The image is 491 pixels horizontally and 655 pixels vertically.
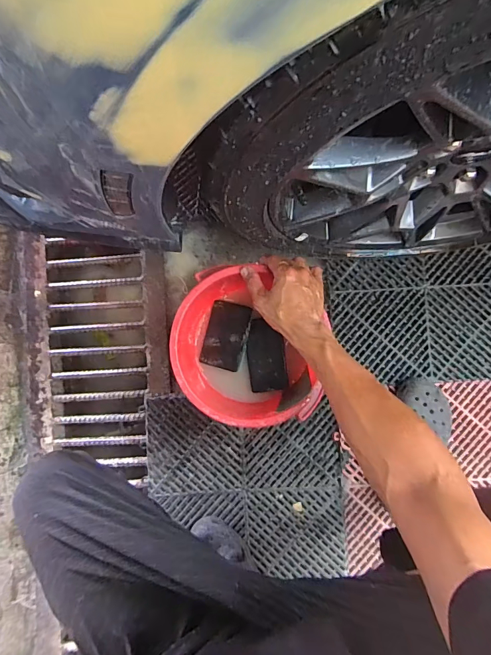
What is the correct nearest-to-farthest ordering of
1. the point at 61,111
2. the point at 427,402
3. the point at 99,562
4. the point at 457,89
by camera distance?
the point at 61,111 < the point at 457,89 < the point at 99,562 < the point at 427,402

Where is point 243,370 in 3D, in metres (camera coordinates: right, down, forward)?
(-0.003, 0.078, 0.684)

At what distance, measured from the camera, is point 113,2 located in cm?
17.3

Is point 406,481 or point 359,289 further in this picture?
point 359,289

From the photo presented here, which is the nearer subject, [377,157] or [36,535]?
[377,157]

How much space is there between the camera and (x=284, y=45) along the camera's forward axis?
7.57 inches

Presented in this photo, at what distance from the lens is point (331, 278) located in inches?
31.44

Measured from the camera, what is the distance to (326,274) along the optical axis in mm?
799

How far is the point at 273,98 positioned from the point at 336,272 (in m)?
0.54

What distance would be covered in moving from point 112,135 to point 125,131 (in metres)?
0.01

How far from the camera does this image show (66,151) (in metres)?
0.30

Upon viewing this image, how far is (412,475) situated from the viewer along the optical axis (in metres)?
0.37

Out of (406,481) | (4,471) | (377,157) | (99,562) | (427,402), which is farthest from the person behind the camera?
(4,471)

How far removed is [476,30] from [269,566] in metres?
0.89

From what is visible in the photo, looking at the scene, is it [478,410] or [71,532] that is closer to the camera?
[71,532]

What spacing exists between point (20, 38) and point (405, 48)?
219 mm

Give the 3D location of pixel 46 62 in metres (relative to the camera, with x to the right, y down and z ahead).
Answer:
(-0.111, -0.147, 0.210)

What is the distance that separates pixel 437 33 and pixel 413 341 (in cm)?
65.3

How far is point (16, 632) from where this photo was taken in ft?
2.75

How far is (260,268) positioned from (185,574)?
1.381ft

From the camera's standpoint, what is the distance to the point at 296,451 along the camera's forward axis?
796mm

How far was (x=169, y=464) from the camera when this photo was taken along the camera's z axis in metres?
0.80

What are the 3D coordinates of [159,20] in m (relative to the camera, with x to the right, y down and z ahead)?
(-0.041, -0.145, 0.178)
